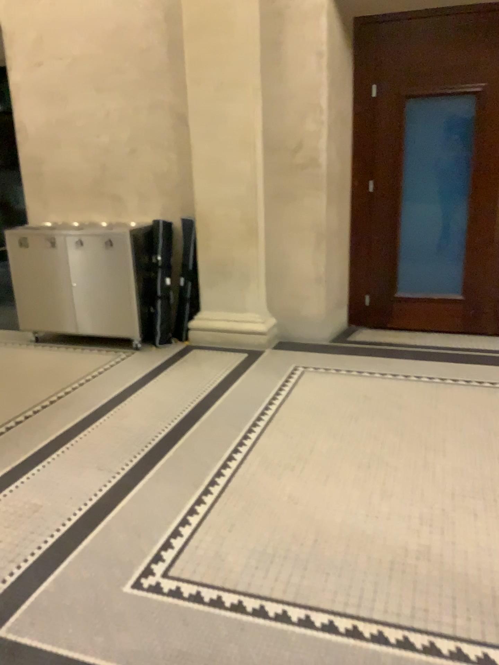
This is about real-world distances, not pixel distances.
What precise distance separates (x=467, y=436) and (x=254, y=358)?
181 centimetres

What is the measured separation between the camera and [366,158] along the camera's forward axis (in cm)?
472

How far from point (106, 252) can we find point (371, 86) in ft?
8.46

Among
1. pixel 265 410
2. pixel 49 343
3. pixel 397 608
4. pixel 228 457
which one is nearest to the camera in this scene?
pixel 397 608

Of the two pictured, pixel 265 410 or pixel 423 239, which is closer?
pixel 265 410

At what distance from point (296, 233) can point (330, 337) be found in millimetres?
944

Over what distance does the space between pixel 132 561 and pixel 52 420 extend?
1.50 m

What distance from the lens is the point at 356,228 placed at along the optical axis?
4.91 meters

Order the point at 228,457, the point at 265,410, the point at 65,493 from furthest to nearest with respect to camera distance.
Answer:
the point at 265,410 > the point at 228,457 > the point at 65,493

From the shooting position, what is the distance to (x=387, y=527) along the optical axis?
2.31m

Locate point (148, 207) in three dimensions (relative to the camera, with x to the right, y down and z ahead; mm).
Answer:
(-899, -1052, 4992)

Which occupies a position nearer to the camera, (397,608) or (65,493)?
(397,608)

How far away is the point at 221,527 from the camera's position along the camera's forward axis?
92.2 inches

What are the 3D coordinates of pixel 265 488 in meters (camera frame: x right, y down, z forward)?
(0.08, 0.77, 2.62)

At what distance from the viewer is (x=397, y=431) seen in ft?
10.3

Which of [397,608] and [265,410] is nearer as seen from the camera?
[397,608]

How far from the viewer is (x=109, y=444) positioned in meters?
3.08

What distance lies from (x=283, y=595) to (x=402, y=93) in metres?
3.96

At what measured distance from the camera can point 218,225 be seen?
4551mm

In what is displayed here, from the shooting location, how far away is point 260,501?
252 centimetres

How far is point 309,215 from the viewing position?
451 centimetres

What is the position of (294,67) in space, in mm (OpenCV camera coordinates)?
(340, -1938, 4188)

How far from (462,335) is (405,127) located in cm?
180
